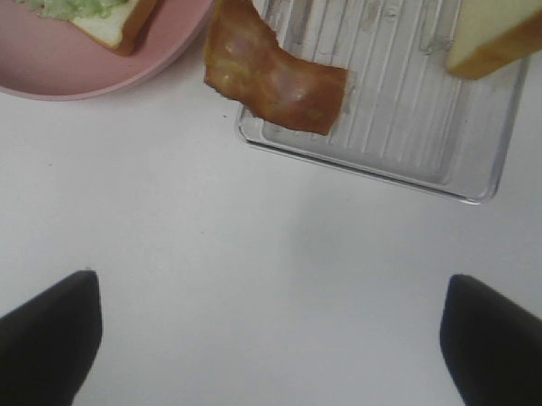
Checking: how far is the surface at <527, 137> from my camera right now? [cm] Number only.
26.8
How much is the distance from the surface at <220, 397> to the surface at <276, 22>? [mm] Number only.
234
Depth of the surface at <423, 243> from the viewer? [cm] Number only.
27.6
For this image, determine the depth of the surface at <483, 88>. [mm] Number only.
267
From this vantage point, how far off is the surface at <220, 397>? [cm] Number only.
29.2
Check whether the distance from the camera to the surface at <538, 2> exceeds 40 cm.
Nope.
